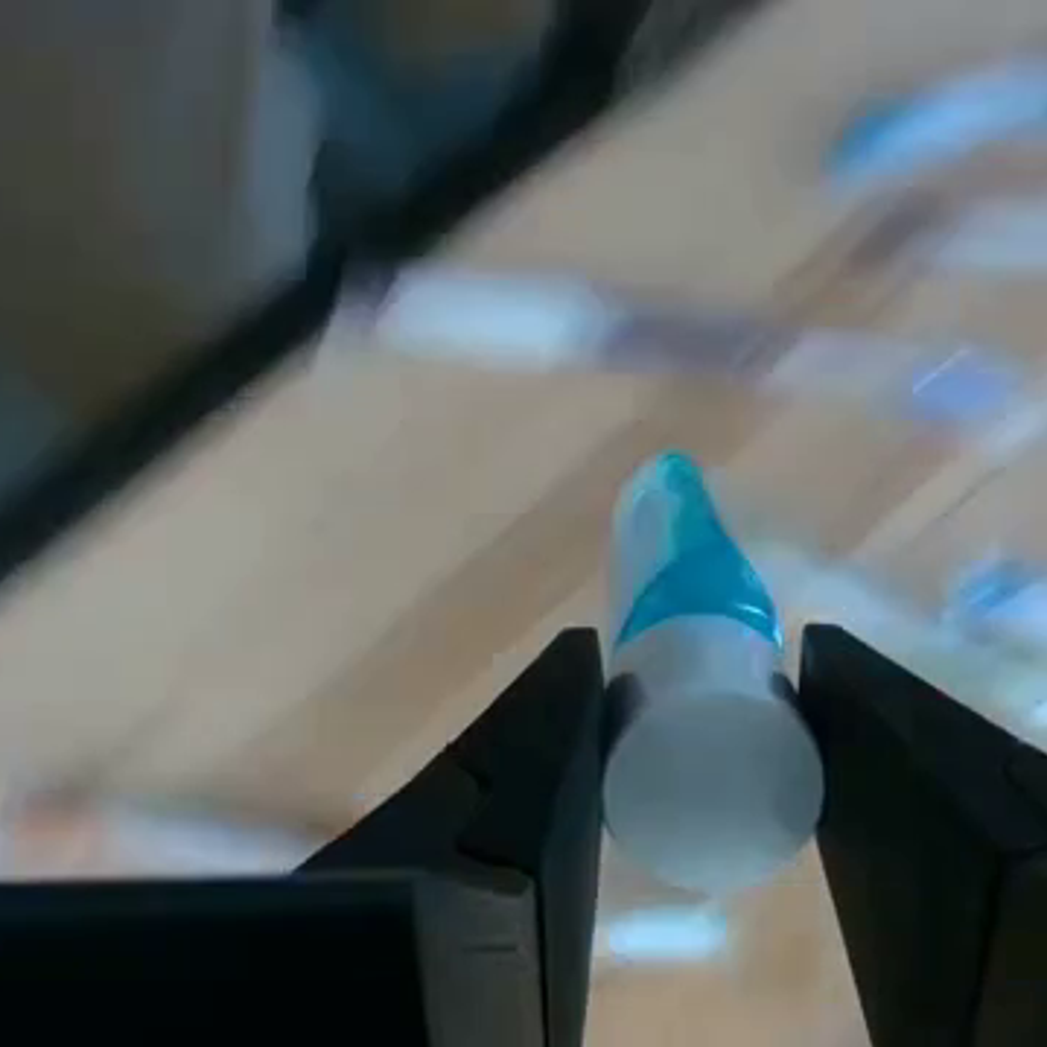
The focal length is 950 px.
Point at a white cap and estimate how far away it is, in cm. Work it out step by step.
Location: (713, 759)
Endpoints: (713, 616), (713, 893)
Span in the image = 893 - 616 = 277 px
Actual span ≈ 2.7 cm
Distance from the camera = focal length * actual span / span in the image = 950 * 2.7 / 277 = 9.3 cm
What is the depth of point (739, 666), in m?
0.091
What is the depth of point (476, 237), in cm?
26.7
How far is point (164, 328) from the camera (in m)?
0.256
